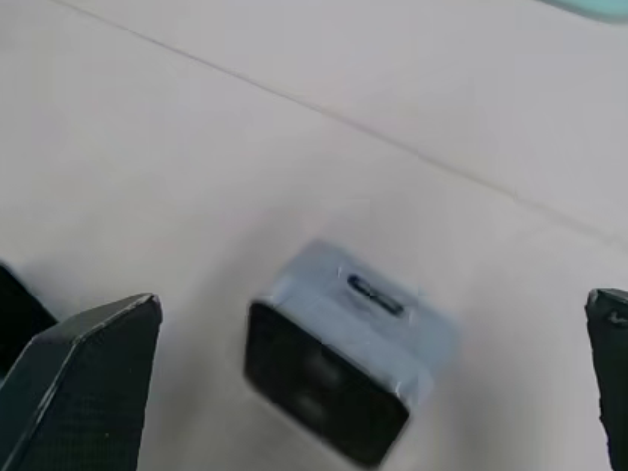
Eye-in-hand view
Farther one, the surface at (338, 296) or the surface at (219, 352)?
Answer:
the surface at (219, 352)
the depth at the surface at (157, 32)? (Unit: mm) No need to be exact. Spell it out.
Answer:
two hundred sixty-one millimetres
Say the depth of the surface at (258, 260). (Unit: mm) No need to be exact. Spell it out.
Answer:
one hundred eighty-two millimetres
How far does the surface at (109, 423) lie from the point of view of this shot? (Unit: mm) No need to be exact. Spell it out.
Answer:
seventy-six millimetres
Depth order question: does the surface at (376, 283) come after the surface at (310, 206) going away from the camera? (yes/no)
Answer:
no
